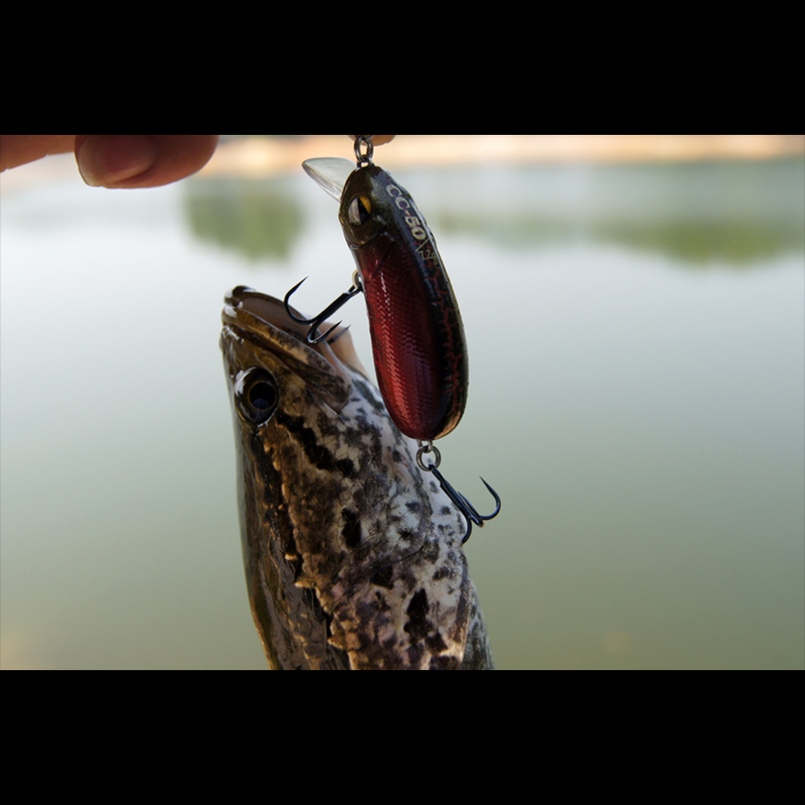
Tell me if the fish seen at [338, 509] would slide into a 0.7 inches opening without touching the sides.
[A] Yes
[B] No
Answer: [B] No
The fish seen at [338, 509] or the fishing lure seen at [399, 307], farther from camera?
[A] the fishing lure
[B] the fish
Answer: [B] the fish
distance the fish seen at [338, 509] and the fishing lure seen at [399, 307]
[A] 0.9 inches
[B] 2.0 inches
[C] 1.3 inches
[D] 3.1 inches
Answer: [B] 2.0 inches
